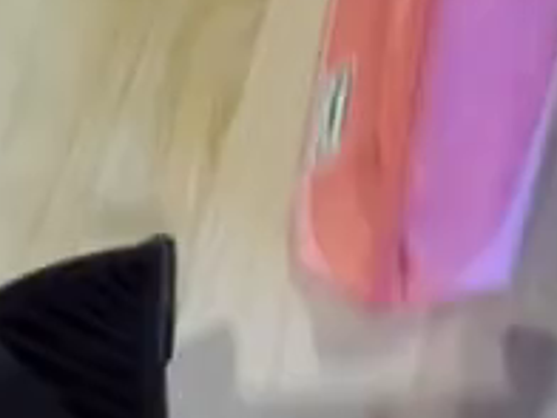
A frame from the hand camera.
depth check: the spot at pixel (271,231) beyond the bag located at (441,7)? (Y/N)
Y
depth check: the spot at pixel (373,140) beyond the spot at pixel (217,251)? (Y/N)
N
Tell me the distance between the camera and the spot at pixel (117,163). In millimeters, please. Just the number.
413
